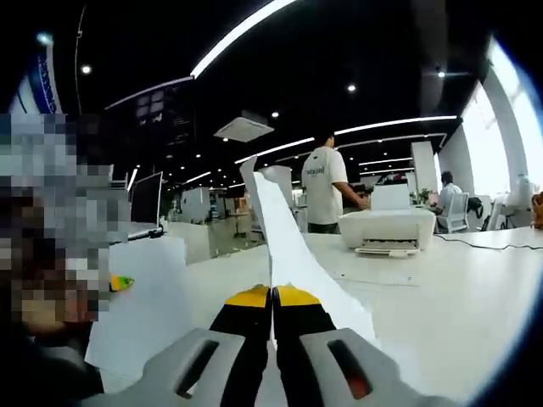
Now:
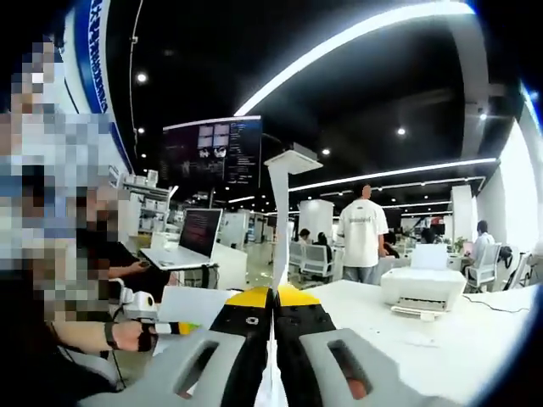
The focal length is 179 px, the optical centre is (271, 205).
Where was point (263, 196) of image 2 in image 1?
[219, 170]
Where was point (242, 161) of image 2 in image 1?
[177, 122]
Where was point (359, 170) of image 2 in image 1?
[312, 131]
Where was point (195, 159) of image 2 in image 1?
[135, 130]
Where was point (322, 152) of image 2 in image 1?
[272, 115]
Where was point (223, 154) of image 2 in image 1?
[159, 119]
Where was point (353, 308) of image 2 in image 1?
[313, 255]
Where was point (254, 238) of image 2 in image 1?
[218, 215]
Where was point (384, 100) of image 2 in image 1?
[333, 59]
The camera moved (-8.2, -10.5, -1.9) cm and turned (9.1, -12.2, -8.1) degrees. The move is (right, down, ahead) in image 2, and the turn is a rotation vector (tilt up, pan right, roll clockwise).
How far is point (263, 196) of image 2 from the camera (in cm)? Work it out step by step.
Match in image 1: (219, 170)
Lens distortion: small
Corrected for the turn = (219, 170) rotated by (-9.1, 12.2, 8.1) degrees = (262, 196)
Disparity in x = 262 − 263 = -1 px, too small to triangulate
Estimated depth ≈ 531.0 cm
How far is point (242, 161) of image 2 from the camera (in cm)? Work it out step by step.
Match in image 1: (177, 122)
Lens distortion: too large to triangulate
Estimated depth ≈ 80.9 cm
